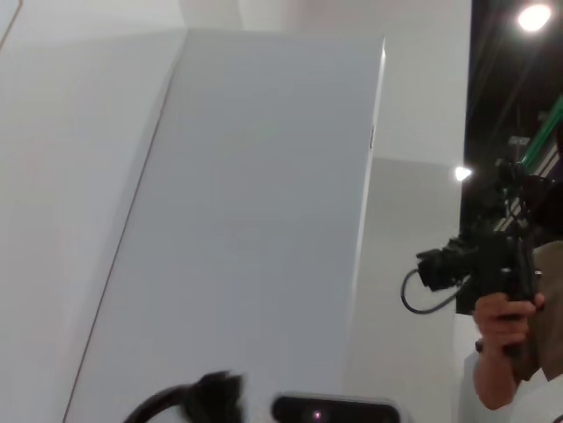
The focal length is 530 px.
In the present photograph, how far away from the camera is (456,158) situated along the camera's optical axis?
191.1 cm

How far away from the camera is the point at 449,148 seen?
1929 mm

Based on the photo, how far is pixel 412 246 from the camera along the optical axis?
177.6 cm

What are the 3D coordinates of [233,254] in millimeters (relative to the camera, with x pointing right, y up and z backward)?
(-71, -68, -896)

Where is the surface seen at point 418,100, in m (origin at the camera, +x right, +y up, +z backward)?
(0.536, 0.428, -2.025)

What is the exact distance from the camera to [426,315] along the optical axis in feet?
5.461

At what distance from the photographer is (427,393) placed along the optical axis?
5.128 feet

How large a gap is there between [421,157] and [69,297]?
143.3 centimetres

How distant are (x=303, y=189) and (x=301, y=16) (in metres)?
1.513

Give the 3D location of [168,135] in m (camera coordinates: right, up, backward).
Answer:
(-0.201, 0.147, -1.006)

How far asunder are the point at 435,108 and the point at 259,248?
134.8cm

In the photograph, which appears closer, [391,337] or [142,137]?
[142,137]

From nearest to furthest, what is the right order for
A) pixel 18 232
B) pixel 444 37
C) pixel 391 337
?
pixel 18 232
pixel 391 337
pixel 444 37

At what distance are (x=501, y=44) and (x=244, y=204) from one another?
9.982 ft

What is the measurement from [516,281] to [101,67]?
2.232 ft

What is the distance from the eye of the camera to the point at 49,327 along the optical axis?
0.754 meters

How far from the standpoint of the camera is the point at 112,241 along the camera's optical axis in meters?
0.904

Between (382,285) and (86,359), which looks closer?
(86,359)

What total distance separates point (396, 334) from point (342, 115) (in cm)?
88.9

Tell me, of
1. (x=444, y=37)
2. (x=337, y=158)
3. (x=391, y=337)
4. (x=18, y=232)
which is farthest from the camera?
(x=444, y=37)

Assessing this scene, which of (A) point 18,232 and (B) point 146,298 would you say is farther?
(B) point 146,298

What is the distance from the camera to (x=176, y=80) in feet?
3.460

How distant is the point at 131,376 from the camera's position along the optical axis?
0.826 metres
